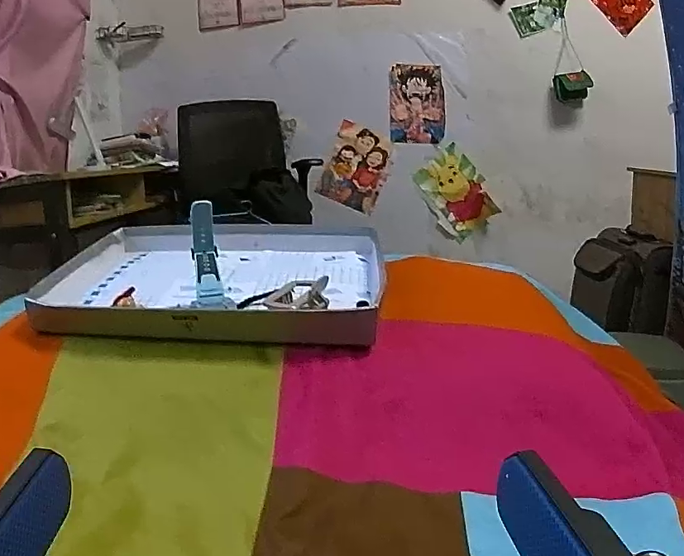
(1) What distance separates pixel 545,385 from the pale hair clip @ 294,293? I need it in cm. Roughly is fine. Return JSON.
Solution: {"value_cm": 23}
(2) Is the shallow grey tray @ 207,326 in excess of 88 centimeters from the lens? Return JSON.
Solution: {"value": false}
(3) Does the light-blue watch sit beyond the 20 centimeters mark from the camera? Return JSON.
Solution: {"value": true}
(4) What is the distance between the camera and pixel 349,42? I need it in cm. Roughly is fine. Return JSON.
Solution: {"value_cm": 212}
